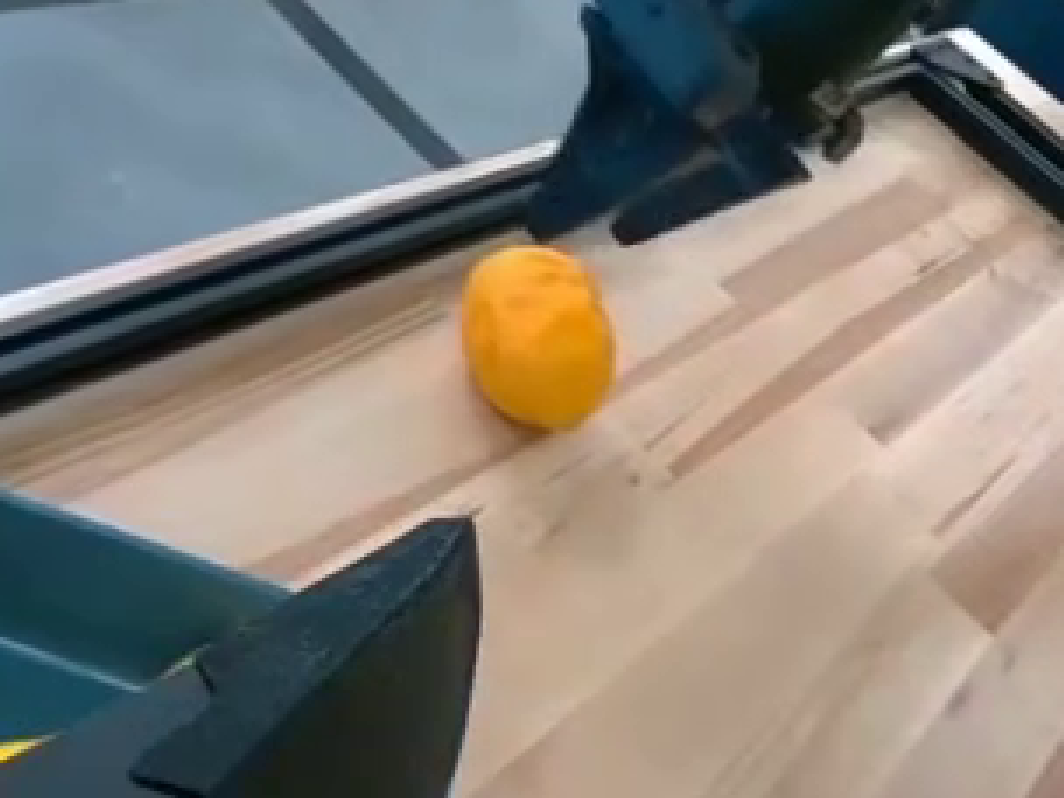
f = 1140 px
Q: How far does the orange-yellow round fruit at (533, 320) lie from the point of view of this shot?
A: 41 cm
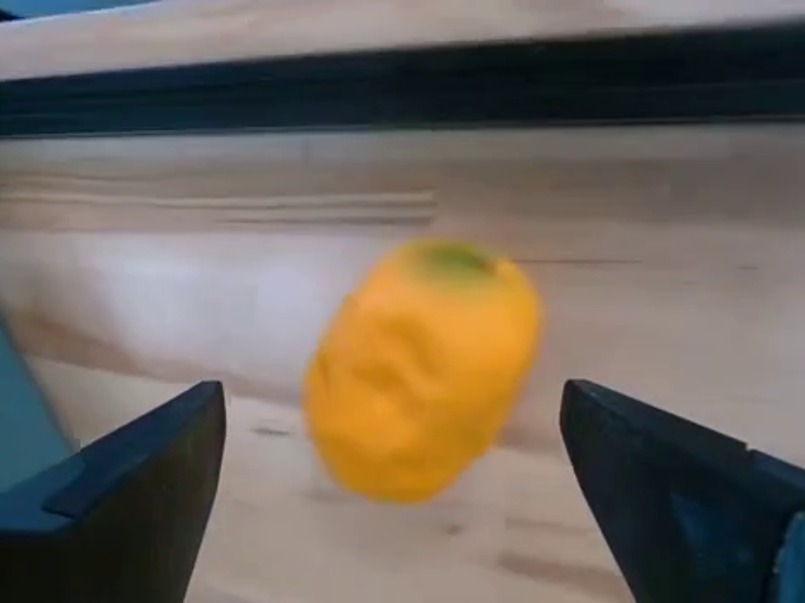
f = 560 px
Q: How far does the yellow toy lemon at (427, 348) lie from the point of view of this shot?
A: 13 cm
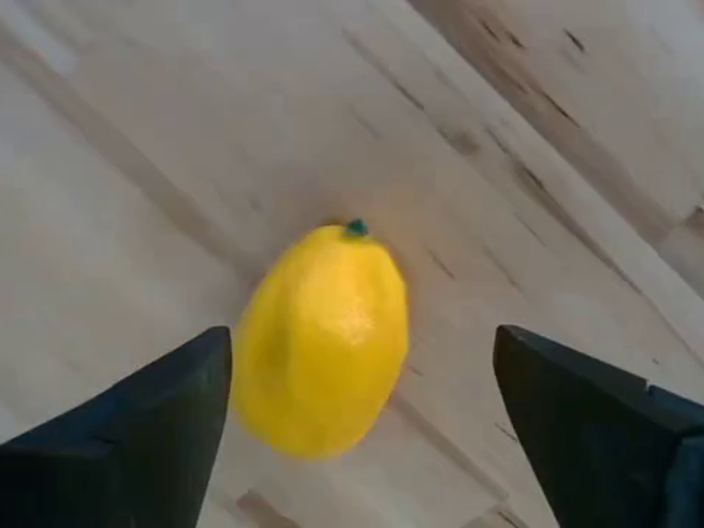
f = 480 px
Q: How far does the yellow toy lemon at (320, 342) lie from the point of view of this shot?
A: 12 cm
